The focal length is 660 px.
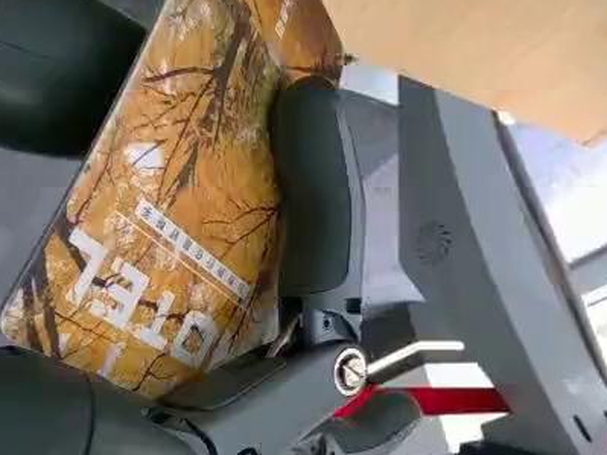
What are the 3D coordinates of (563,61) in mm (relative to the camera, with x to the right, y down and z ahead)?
(176, -112, 448)

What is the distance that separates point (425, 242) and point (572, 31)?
0.95 m

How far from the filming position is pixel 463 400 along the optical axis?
1163 millimetres

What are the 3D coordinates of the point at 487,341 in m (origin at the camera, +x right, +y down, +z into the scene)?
(0.338, 0.210, 1.208)

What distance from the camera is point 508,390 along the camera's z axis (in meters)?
1.16

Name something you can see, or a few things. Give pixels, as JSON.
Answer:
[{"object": "orange card", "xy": [180, 174]}]

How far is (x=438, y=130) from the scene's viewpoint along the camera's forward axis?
1.36m

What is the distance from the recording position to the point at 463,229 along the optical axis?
1279 millimetres

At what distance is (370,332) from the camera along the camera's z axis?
3.58 metres

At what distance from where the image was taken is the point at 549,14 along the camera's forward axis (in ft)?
1.32

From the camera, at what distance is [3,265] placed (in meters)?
2.09

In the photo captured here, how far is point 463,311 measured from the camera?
1.25 metres
